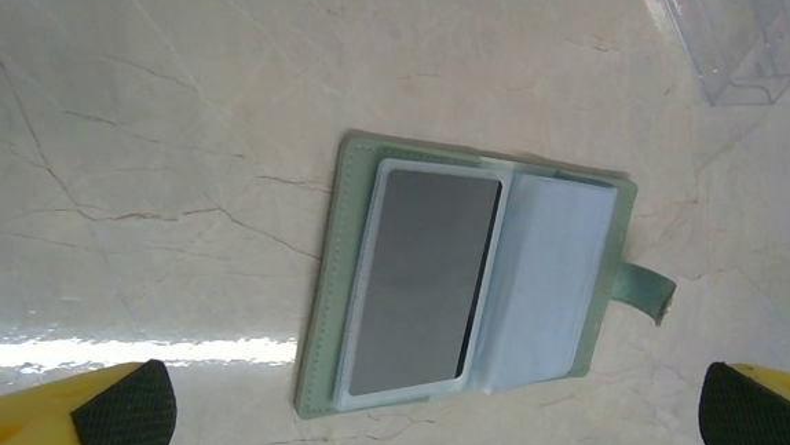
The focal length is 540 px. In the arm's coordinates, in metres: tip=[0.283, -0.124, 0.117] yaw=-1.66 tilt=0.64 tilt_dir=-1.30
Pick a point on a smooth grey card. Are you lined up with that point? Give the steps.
Smooth grey card: at (420, 276)
Where the gripper would land if it went straight down: (256, 236)
Offset right in the image ≈ 0.057 m
Offset up in the image ≈ -0.025 m
Image right, in the arm's axes = (cos(yaw), sin(yaw)) = (cos(-1.66), sin(-1.66)) = (-0.089, -0.996)
Image up, in the arm's axes = (-sin(yaw), cos(yaw)) = (0.996, -0.089)
Move = offset right · image right + offset up · image up = 0.057 · (-0.089, -0.996) + (-0.025) · (0.996, -0.089) = (-0.030, -0.055) m
Goal = tip + move = (0.283, -0.124) + (-0.030, -0.055) = (0.253, -0.179) m
Length of the move = √((-0.030)² + (-0.055)²) = 0.063 m
Lined up (within 0.02 m)? 0.063 ≥ 0.02, so no
